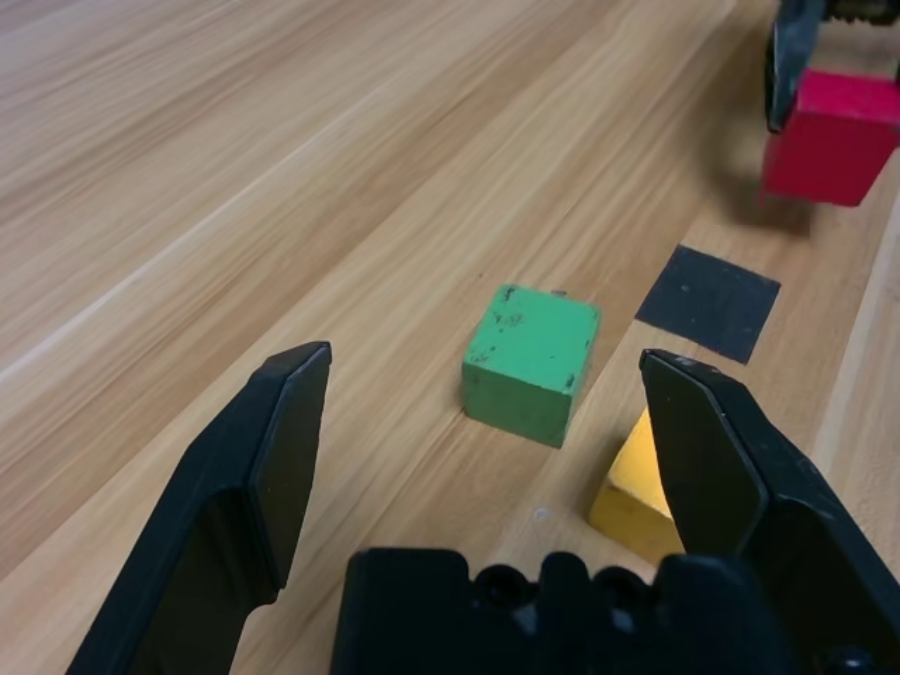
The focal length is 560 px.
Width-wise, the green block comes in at 41 mm.
